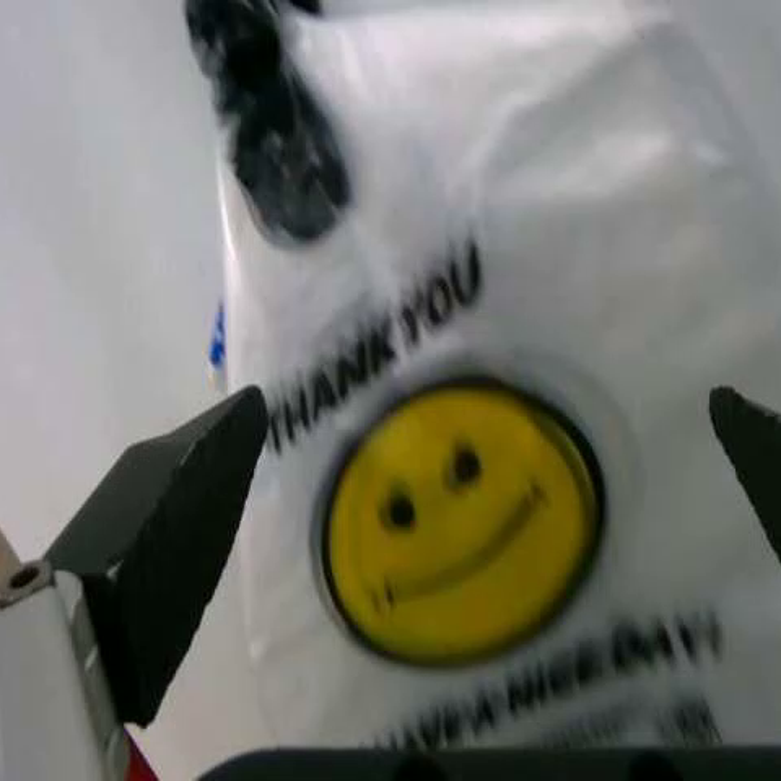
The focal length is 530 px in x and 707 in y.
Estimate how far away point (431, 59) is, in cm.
20.9
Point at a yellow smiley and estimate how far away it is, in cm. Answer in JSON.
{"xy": [462, 508], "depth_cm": 24.2}
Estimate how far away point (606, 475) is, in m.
0.21
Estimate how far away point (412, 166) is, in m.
0.22
